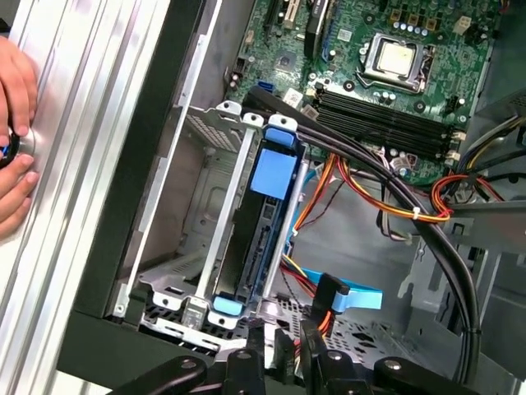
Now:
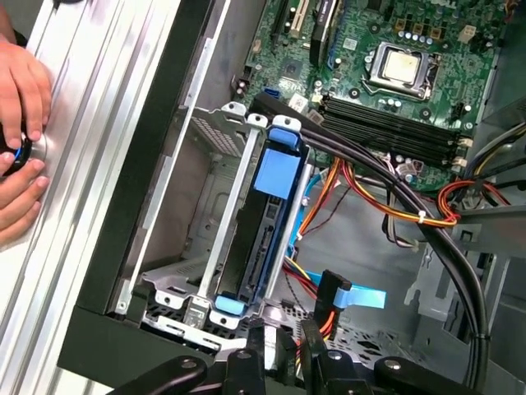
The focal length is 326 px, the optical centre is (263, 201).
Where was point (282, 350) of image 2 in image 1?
[281, 350]
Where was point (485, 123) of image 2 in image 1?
[478, 116]
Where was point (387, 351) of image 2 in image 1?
[381, 343]
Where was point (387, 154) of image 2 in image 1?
[381, 148]
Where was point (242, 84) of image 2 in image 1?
[235, 77]
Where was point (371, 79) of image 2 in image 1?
[366, 71]
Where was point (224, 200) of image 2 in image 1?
[220, 196]
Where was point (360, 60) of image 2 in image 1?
[354, 52]
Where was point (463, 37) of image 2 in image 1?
[458, 28]
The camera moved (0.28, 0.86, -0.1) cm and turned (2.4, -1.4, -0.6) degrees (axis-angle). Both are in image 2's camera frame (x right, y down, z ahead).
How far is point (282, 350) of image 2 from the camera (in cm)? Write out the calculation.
In image 1: (281, 350)
Lens distortion: small
Without the rotation = (281, 350) rotated by (-2.4, 1.4, 0.6) degrees = (288, 367)
Parallax in y = 367 - 350 = 17 px
Pixels from centre = 367 - 201 = 166 px
Depth = (focal length * move down - pixels from centre * move ahead) / parallax = (326 * 0.86 - 166 * (-0.1)) / 17 = (280.36 - (-16.6)) / 17 = 296.96 / 17 = 17.5 cm
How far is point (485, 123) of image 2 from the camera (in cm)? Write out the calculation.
In image 1: (478, 116)
Lens distortion: small
Without the rotation = (478, 116) rotated by (-2.4, 1.4, 0.6) degrees = (488, 131)
Parallax in y = 131 - 123 = 8 px, too small to triangulate
Depth: about 34.0 cm
